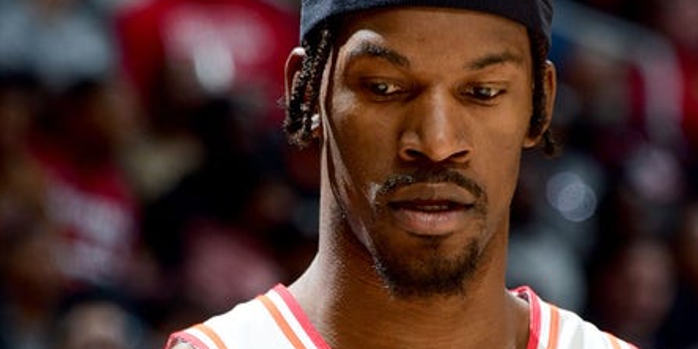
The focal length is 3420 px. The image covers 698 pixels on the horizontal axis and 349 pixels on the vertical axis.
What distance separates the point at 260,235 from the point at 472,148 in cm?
942

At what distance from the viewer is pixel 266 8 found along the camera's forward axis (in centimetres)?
1789

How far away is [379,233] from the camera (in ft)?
20.2

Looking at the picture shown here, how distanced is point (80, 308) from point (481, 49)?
24.3 feet

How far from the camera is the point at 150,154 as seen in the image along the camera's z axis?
627 inches

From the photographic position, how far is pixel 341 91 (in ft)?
20.4

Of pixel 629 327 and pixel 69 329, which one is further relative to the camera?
pixel 629 327

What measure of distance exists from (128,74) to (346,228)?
33.2ft

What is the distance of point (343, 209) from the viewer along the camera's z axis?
251 inches

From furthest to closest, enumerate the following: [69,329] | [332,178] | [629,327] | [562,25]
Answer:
1. [562,25]
2. [629,327]
3. [69,329]
4. [332,178]

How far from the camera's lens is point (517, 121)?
627 cm

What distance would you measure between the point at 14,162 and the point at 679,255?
3.63 metres

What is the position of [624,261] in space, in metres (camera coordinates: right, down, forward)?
(1.27, 0.40, 15.75)

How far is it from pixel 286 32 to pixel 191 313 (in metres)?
4.05

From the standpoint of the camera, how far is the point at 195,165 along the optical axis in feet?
50.8

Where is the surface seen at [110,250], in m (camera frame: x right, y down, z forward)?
(-1.05, 0.34, 15.14)

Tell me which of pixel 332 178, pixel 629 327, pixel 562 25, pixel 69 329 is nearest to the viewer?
pixel 332 178

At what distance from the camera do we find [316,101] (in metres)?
6.50

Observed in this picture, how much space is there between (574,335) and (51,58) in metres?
9.59

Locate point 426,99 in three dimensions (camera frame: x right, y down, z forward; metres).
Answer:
(0.14, -0.13, 6.05)

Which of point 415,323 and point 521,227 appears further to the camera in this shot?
point 521,227

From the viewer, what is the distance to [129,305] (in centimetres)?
1439

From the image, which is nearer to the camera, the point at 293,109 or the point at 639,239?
the point at 293,109
